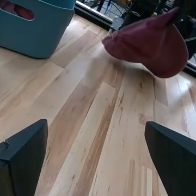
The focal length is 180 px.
### does the tool need to go right to center on the hat at pixel 149,44
(Y/N)
Y.

### what depth is the hat at pixel 149,44 at
[centimeters] Tell me briefly.
42.5 cm from the camera.

### Given the wrist camera frame, should the end effector be moved up or down to point directly at the hat at pixel 149,44? Tell me briefly.
Nudge it up.

